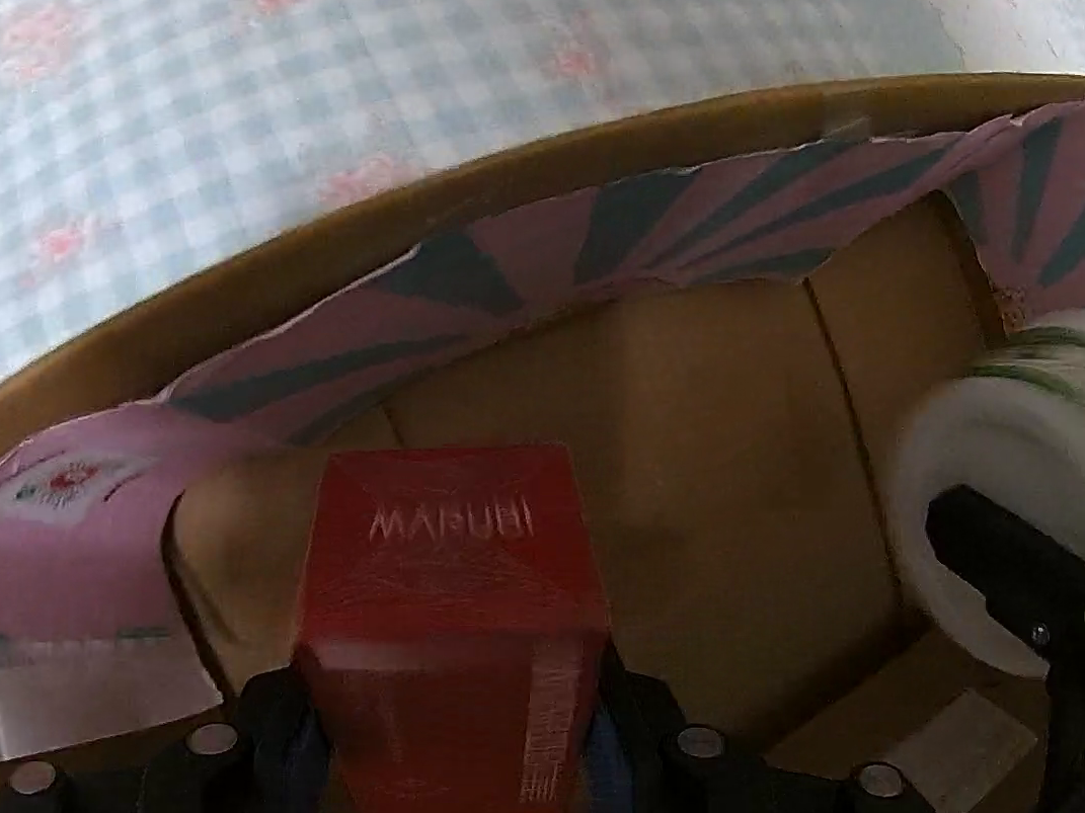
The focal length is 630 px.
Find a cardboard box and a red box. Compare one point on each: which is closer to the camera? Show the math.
Cardboard box: pixel (725, 425), depth ≈ 16.6 cm
Red box: pixel (456, 622), depth ≈ 8.1 cm
Depths: 8.1 < 16.6
Closer: red box
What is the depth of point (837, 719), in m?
0.15
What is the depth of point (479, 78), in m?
0.16
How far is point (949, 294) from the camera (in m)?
0.17
